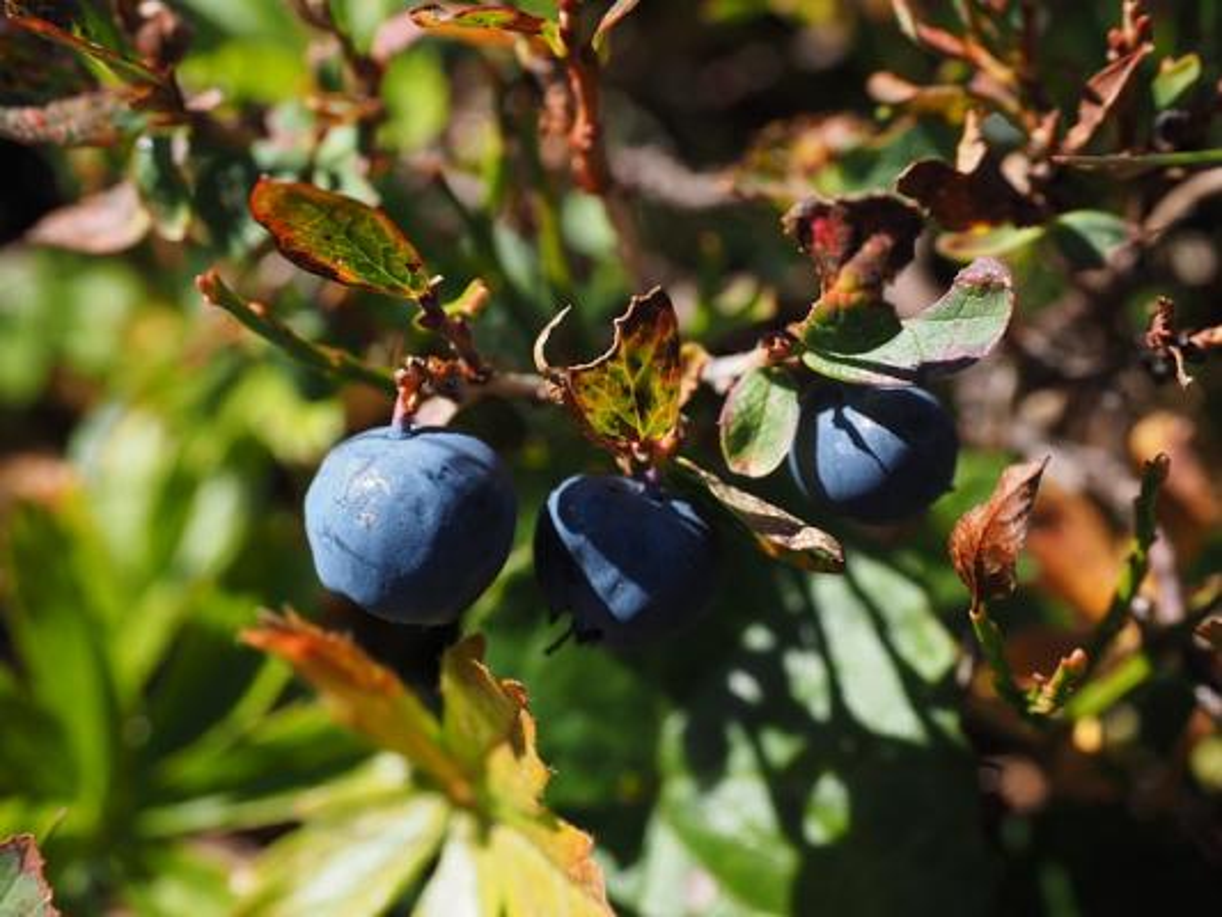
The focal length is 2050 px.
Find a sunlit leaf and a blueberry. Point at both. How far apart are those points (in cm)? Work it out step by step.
Sunlit leaf: pixel (363, 695), depth ≈ 9.8 cm
Blueberry: pixel (411, 521), depth ≈ 8.4 cm
Offset across the image ≈ 1.0 cm
Depth offset = 9.8 - 8.4 = 1.4 cm
Straight-line distance = sqrt(offset across the image^2 + depth offset^2) = sqrt(1.0^2 + 1.4^2) = 1.7 cm
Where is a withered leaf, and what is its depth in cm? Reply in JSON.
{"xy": [627, 379], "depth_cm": 8.7}
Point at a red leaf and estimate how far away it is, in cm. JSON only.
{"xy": [996, 535], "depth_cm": 8.9}
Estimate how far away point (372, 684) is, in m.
0.097
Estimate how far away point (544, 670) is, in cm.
11.1
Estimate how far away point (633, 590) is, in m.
0.088
